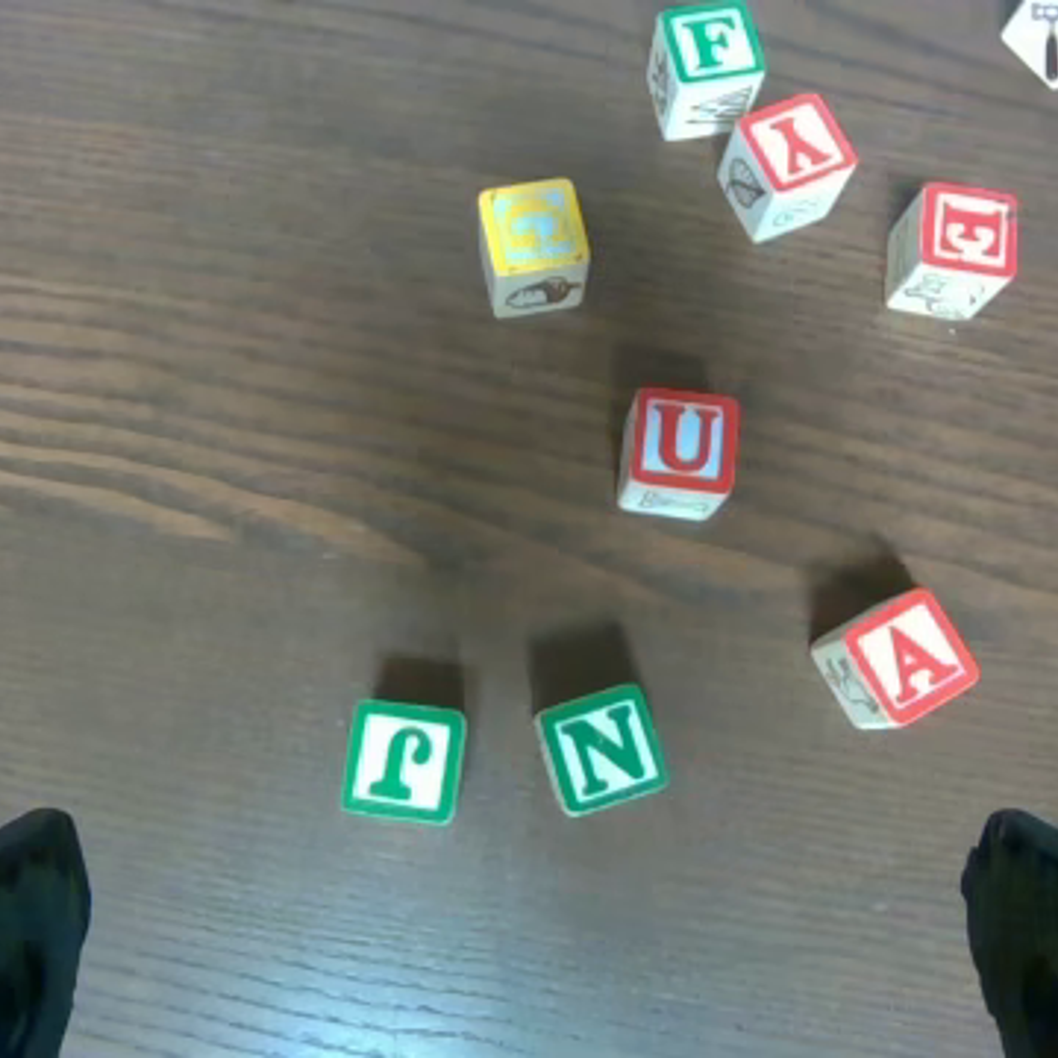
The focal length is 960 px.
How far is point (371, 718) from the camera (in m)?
0.26
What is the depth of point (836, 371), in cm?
31.8
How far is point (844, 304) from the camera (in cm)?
32.4
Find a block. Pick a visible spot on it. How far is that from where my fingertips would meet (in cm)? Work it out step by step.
Where the fingertips would meet: pixel (508, 868), depth ≈ 9.5 cm
Block: pixel (894, 653), depth ≈ 26.5 cm
Forward = object depth - fingertip depth = 26.5 - 9.5 = 17.0 cm
Right of the fingertips ≈ 10.6 cm
Down from the fingertips ≈ 0.1 cm
Total distance = √(forward² + right² + down²) = √(17.0² + 10.6² + 0.1²) = 20.0 cm
